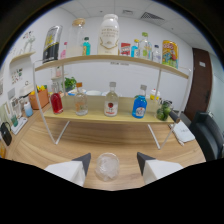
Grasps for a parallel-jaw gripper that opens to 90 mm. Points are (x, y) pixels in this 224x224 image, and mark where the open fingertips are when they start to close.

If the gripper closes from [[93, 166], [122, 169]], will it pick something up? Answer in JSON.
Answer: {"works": true}

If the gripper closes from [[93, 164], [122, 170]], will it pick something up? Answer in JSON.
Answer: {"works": true}

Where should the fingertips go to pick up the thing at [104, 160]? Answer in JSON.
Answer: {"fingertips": [[92, 167], [122, 169]]}

